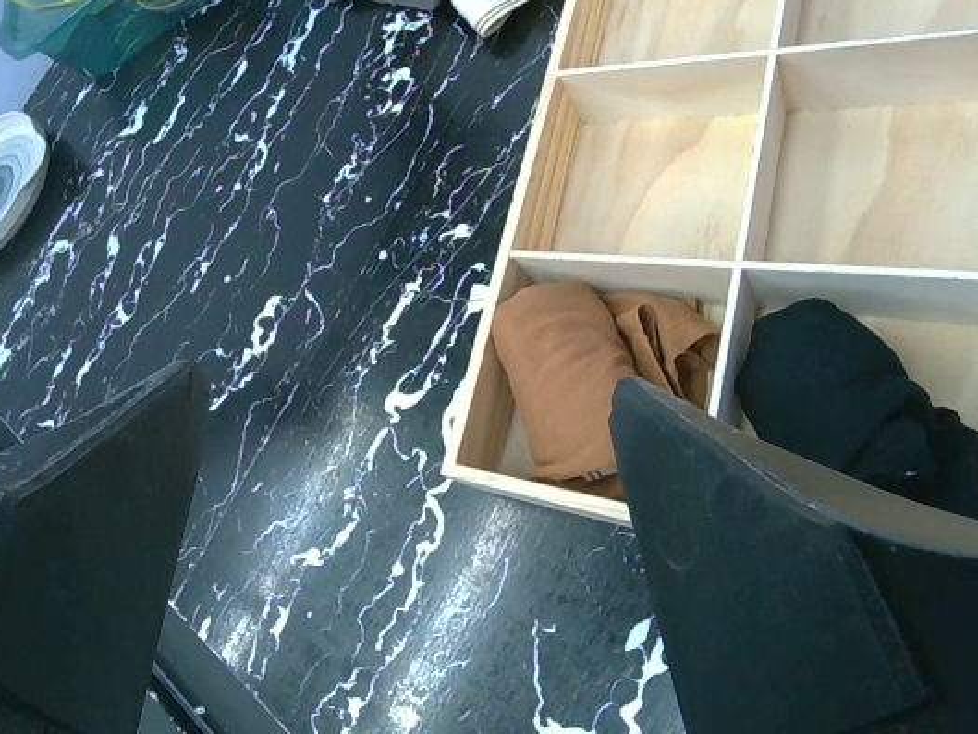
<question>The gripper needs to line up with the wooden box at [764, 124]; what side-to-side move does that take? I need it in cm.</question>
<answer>16.1 cm right, more or less.</answer>
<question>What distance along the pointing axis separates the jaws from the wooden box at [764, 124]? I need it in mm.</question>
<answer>Estimated 184 mm.</answer>
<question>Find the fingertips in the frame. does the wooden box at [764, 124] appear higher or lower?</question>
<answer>In the frame, the wooden box at [764, 124] appears higher than the fingertips.</answer>
